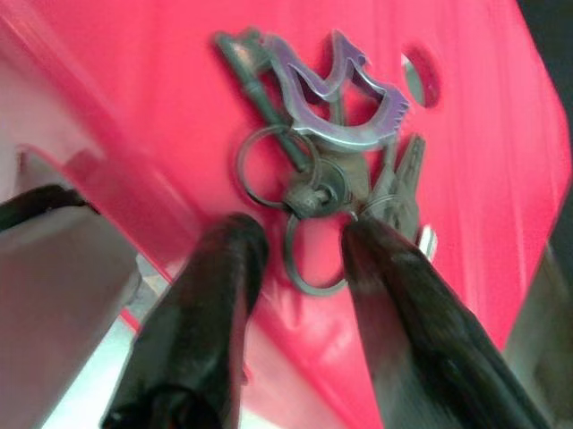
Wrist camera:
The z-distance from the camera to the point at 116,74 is 3.5 in.
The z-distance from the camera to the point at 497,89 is 8.1 in.
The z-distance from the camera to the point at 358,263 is 3.3 in.
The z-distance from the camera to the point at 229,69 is 4.2 in.
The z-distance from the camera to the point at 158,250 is 3.8 in.
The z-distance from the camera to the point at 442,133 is 6.6 in.
